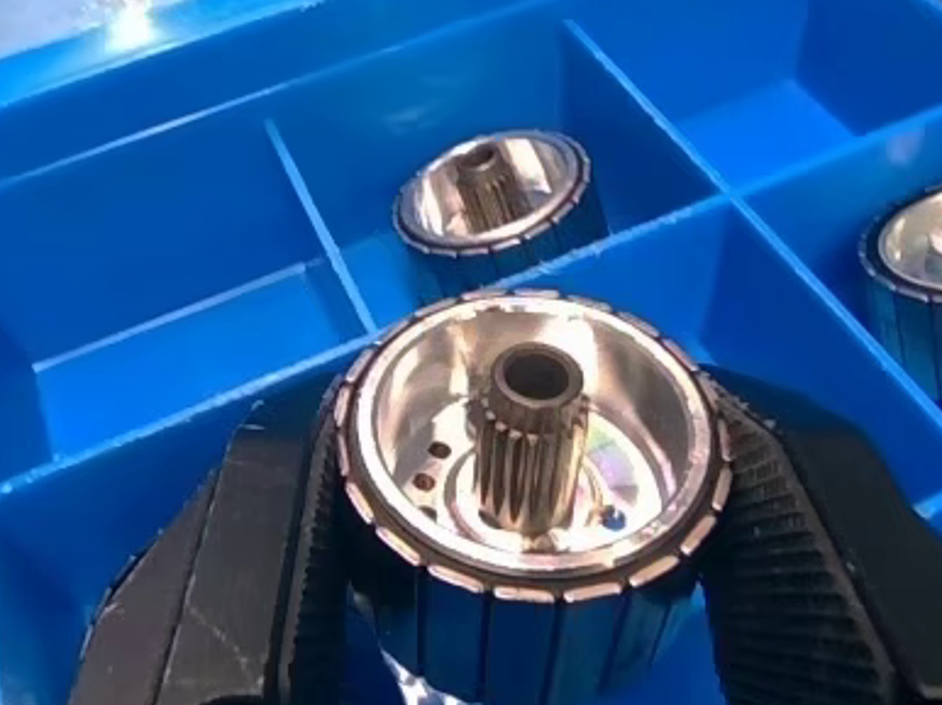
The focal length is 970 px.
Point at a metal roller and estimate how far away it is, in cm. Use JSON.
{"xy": [528, 489], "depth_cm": 7.8}
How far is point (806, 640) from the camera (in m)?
0.067
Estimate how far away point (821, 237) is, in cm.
15.1
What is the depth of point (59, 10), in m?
0.266
